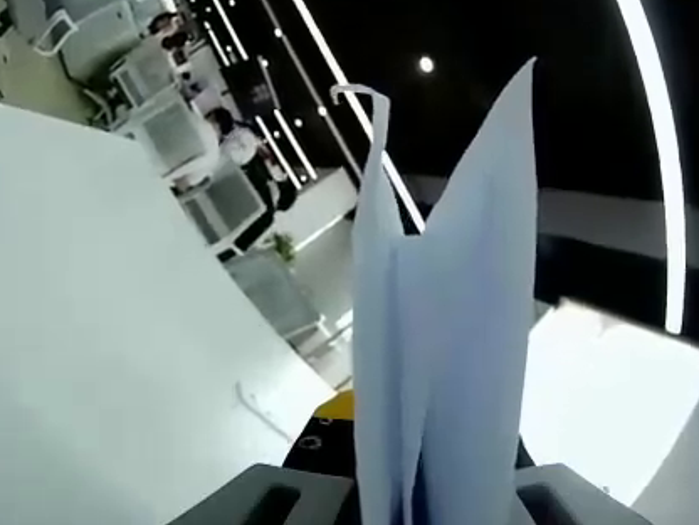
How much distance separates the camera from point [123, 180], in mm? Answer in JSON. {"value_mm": 532}
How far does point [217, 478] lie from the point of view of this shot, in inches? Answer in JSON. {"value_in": 10.3}
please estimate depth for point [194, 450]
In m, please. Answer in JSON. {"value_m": 0.266}
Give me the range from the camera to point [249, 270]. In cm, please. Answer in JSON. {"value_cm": 137.5}
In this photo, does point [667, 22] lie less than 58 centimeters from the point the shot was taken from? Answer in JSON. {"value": false}
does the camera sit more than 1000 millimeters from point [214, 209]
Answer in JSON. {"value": true}
